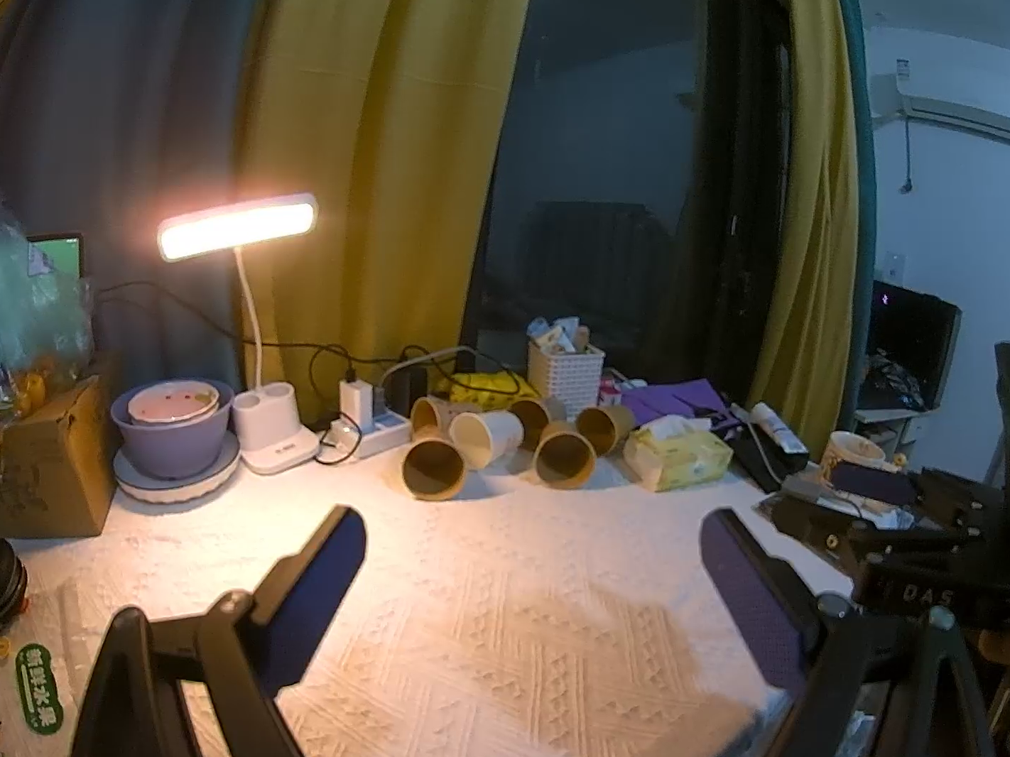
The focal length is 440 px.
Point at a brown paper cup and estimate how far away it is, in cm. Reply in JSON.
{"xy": [566, 456], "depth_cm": 53.7}
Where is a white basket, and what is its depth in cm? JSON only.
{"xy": [566, 376], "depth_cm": 66.9}
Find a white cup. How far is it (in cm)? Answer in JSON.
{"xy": [483, 437], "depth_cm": 51.6}
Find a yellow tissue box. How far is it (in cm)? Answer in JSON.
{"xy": [688, 459], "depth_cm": 51.8}
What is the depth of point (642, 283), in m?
1.12
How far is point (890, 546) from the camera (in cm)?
11.7
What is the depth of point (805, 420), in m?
1.07
